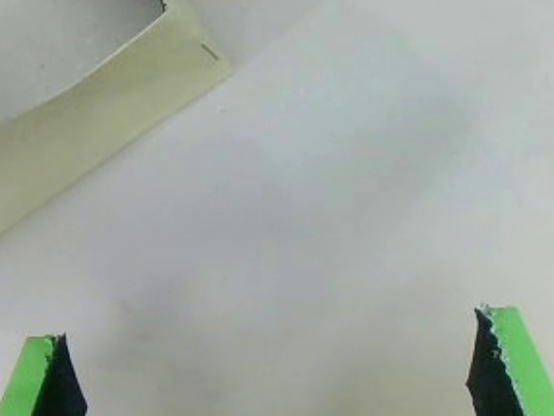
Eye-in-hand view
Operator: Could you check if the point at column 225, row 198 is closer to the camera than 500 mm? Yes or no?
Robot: Yes.
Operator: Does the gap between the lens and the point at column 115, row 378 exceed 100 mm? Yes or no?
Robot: Yes.
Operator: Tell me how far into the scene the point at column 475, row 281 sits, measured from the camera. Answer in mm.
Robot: Approx. 236 mm.
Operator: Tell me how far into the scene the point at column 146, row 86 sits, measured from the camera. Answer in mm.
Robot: Approx. 212 mm.
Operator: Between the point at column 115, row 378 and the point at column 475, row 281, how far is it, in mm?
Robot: Approx. 135 mm.
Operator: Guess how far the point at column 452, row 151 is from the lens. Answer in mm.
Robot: Approx. 237 mm.
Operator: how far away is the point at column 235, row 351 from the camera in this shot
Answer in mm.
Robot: Approx. 247 mm.
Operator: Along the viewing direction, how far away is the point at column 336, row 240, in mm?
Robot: Approx. 242 mm.
